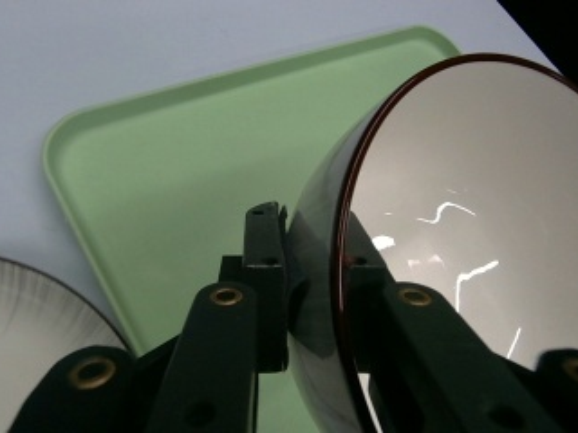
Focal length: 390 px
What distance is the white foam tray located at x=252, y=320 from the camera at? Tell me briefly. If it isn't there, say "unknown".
unknown
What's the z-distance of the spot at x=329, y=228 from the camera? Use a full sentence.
The distance from the camera to the spot at x=329, y=228 comes out to 3.3in.
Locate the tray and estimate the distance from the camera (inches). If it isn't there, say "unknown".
x=174, y=181, 9.1in
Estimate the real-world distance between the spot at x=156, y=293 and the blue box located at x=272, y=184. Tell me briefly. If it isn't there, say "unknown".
unknown
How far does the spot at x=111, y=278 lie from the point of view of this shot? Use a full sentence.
The camera sees the spot at x=111, y=278 at a depth of 7.6in.
